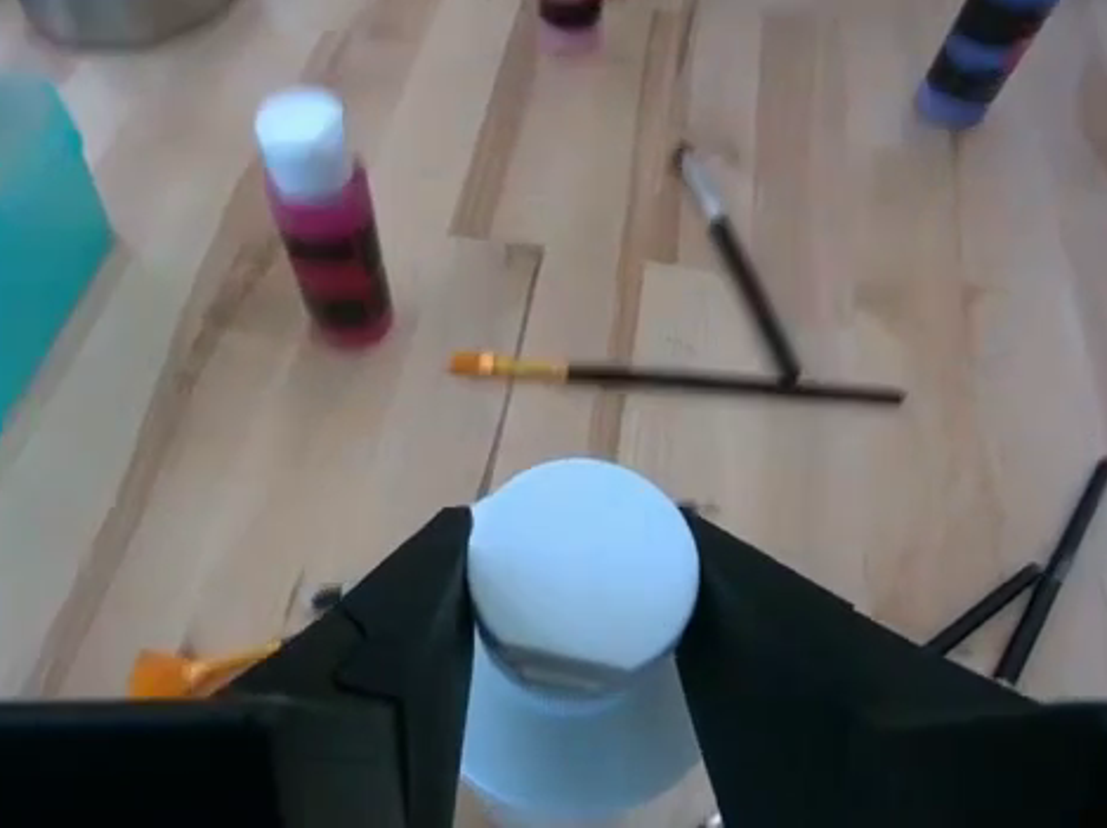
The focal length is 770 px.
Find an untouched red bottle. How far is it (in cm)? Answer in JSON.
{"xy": [317, 178], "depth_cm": 23.3}
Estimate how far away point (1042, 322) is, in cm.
30.9
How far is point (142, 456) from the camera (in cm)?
28.2
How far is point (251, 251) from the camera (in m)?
0.333
